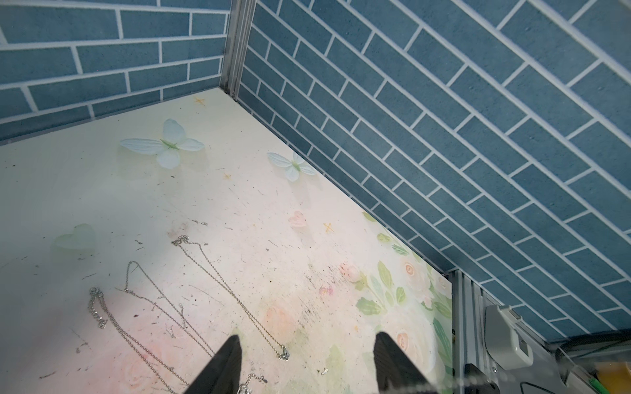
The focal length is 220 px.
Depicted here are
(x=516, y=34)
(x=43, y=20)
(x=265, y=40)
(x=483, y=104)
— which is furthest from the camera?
(x=265, y=40)

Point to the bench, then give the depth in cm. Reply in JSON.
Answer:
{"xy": [102, 190], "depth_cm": 28.9}

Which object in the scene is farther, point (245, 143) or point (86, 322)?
point (245, 143)

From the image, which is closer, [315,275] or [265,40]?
[315,275]

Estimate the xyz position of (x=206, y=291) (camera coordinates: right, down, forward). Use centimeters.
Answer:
(-13.0, 9.6, 28.2)

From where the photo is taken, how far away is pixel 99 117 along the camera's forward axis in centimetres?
36.2

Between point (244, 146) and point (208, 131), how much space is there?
0.228 feet

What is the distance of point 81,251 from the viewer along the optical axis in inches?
9.72

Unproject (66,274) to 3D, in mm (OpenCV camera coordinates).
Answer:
(-255, 61, 232)

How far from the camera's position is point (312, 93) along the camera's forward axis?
485mm

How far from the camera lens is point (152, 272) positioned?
26.7 cm

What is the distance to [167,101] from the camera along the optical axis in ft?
1.371

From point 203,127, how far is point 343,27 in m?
0.310

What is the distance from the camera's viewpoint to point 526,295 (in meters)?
0.514

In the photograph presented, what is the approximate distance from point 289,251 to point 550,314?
633 mm

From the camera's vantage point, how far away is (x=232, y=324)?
276mm

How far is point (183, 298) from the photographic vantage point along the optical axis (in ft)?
0.876

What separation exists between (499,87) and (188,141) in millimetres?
520
